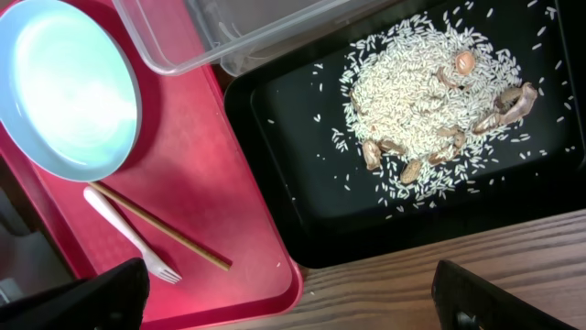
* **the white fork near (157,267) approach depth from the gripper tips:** 20.0 centimetres.
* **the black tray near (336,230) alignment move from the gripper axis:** Right 4.6 centimetres, then down 11.5 centimetres.
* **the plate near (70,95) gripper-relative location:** Left 24.1 centimetres, then up 0.6 centimetres, then forward 24.9 centimetres.
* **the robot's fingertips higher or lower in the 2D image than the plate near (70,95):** Lower.
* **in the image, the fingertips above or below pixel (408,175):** Below.
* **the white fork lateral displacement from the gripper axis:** Left 16.1 centimetres.
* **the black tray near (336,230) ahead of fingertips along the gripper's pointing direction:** 17.6 centimetres.
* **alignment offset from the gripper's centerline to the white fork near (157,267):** Left 16.1 centimetres, then down 18.9 centimetres.
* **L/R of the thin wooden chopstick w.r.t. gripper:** Left.
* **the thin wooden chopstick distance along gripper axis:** 22.9 centimetres.
